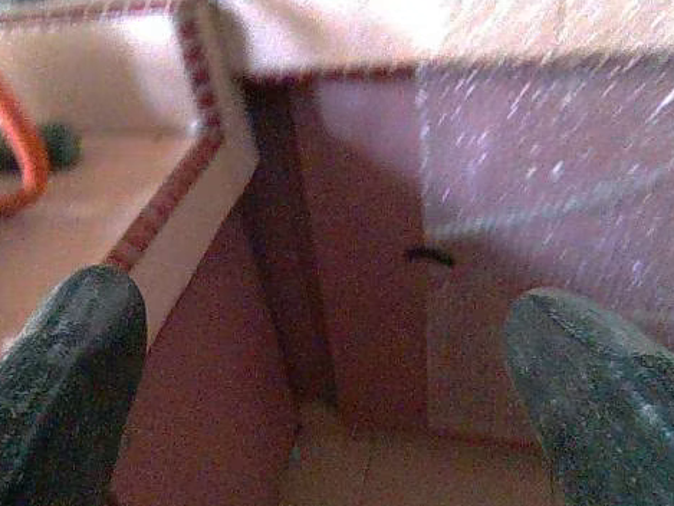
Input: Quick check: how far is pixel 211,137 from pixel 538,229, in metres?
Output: 0.317 metres.
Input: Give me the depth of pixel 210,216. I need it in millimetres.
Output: 504 millimetres.
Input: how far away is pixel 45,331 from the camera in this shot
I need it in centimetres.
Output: 7.4 centimetres.
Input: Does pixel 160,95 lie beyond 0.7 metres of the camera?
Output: No.
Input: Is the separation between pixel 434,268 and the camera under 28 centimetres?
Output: No.
